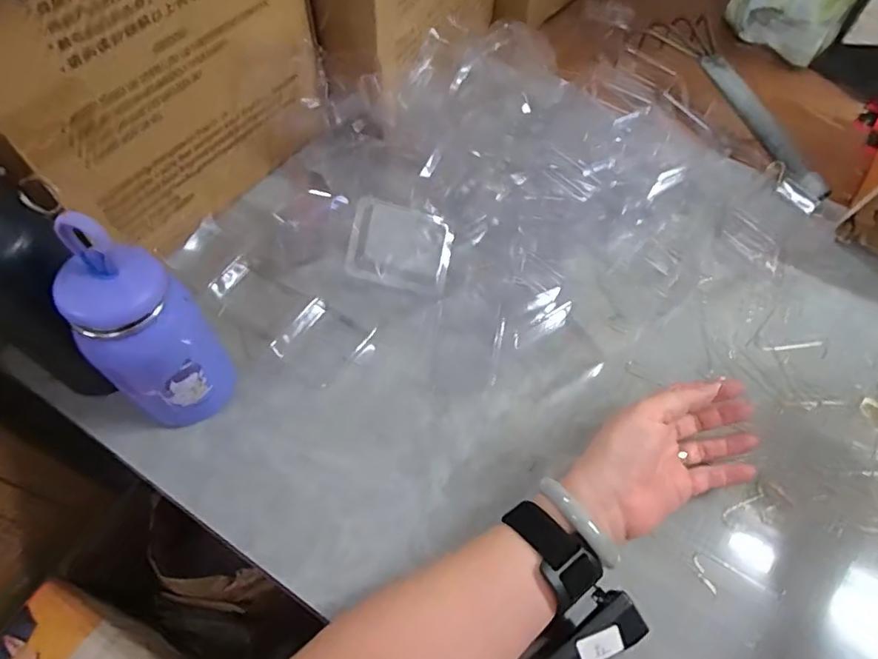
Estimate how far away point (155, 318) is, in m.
0.340
